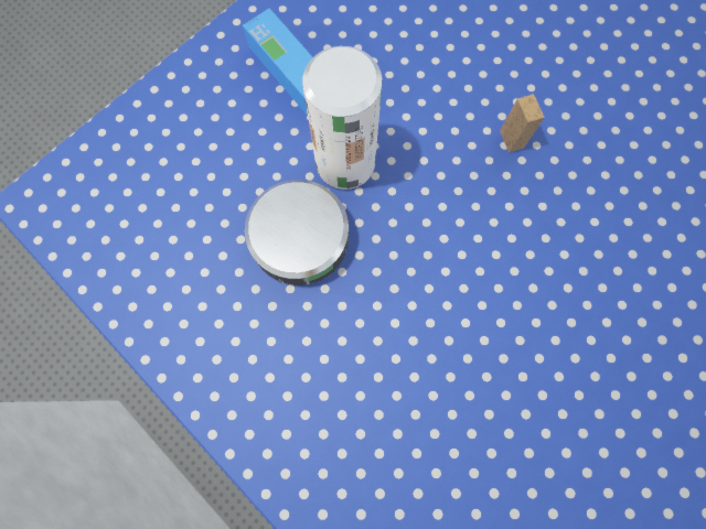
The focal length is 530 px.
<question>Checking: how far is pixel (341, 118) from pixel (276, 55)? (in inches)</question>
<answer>6.4 inches</answer>
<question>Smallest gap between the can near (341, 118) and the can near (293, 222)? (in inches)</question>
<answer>0.5 inches</answer>
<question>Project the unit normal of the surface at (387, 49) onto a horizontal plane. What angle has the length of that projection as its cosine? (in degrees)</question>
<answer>90°</answer>
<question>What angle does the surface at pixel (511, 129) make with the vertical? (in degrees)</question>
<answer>0°</answer>
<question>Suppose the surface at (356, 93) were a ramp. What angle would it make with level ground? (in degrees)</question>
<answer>0°</answer>
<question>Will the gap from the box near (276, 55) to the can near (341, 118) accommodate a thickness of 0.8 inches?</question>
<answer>yes</answer>
